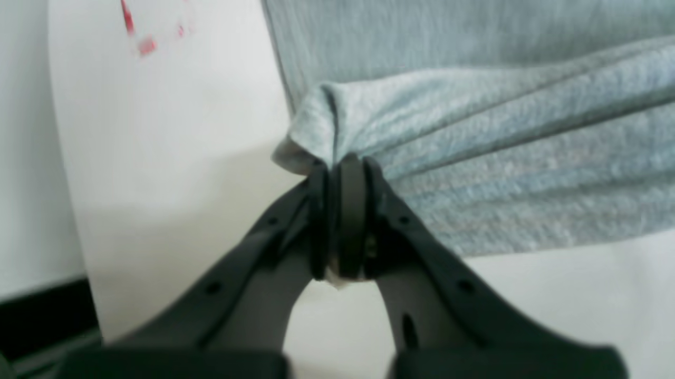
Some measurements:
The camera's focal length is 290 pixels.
1. what depth is the surface at (623, 330) at
Answer in a sentence.
The z-distance from the camera to the surface at (623, 330) is 0.15 m.
2. I need to know which is nearer the camera, the surface at (242, 15) or the surface at (432, 53). Answer in a sentence.
Of the two, the surface at (242, 15) and the surface at (432, 53), the one nearest the camera is the surface at (432, 53).
3. Give me the range from the camera to the surface at (549, 277). Answer in a sentence.
The distance from the camera to the surface at (549, 277) is 0.16 m.
4. Need depth of the surface at (305, 332) from the camera. Answer in a sentence.
Seen from the camera, the surface at (305, 332) lies at a depth of 0.22 m.
